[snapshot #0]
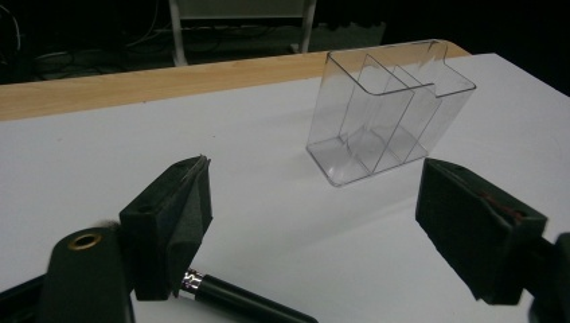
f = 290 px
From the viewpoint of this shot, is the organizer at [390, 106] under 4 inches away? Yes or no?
No.
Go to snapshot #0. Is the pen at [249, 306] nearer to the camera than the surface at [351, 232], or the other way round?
The pen at [249, 306].
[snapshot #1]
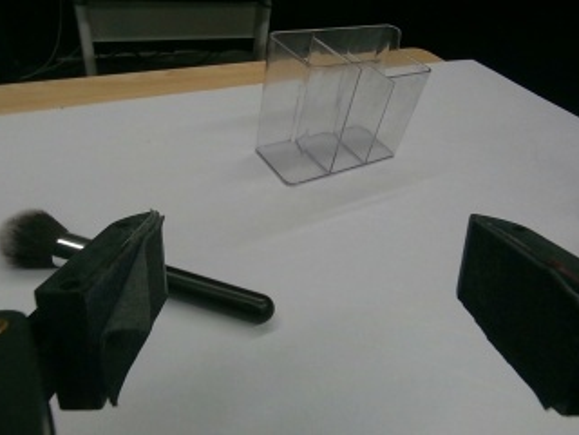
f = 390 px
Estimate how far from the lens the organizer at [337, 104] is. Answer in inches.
Somewhere near 11.3 inches.
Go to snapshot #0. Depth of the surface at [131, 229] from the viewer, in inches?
About 2.6 inches.
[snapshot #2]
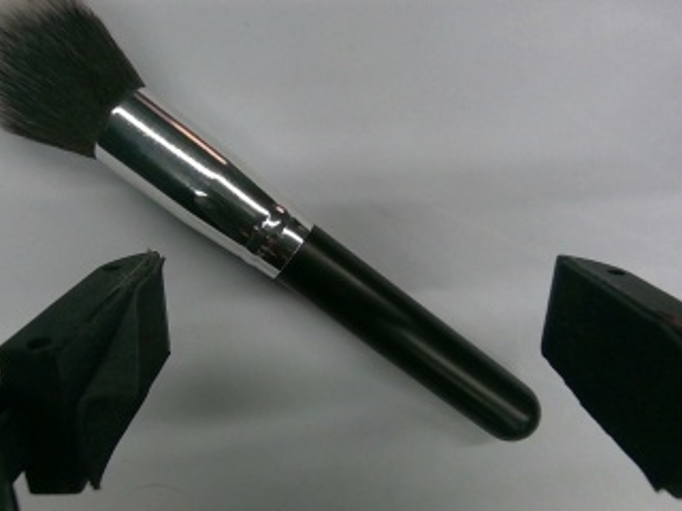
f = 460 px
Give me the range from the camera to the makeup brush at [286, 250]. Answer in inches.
Maybe 4.2 inches.
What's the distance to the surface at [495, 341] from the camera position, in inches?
Approximately 5.2 inches.
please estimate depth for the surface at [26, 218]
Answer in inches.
4.3 inches from the camera.
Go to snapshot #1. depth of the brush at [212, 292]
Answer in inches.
It's roughly 8.6 inches from the lens.
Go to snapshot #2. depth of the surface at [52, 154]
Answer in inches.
That's 4.4 inches.
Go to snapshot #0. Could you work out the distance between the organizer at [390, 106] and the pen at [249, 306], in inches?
About 6.5 inches, straight-line.
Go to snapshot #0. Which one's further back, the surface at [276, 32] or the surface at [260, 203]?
That's the surface at [276, 32].
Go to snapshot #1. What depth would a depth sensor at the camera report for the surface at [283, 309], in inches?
Close to 9.3 inches.
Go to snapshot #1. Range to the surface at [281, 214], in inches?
Somewhere near 11.6 inches.
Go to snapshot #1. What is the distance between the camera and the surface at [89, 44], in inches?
Looks like 55.2 inches.
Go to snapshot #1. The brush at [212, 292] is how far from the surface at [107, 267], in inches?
It comes to 6.0 inches.
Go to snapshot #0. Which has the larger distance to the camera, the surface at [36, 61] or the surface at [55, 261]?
The surface at [36, 61] is more distant.
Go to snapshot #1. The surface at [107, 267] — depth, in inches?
It's 2.8 inches away.
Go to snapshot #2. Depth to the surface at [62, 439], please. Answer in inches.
2.3 inches from the camera.
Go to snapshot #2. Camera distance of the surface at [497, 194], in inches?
Depth: 5.3 inches.
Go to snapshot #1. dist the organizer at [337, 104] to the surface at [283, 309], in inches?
6.0 inches or so.
